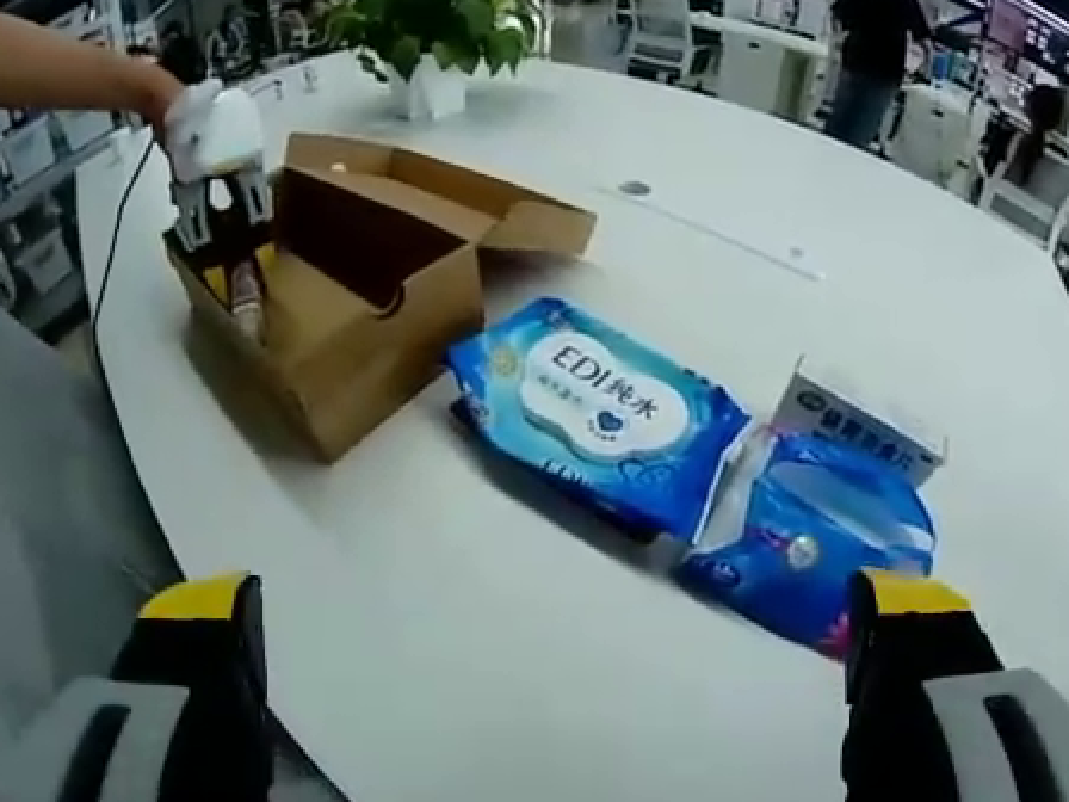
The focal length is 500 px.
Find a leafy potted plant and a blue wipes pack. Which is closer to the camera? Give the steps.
Leafy potted plant: at (421, 25), depth ≈ 64.1 cm
Blue wipes pack: at (564, 395), depth ≈ 30.2 cm
Compare the depths: 30.2 < 64.1
Answer: blue wipes pack
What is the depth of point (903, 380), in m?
0.36
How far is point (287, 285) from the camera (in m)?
0.44
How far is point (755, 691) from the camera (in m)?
0.20
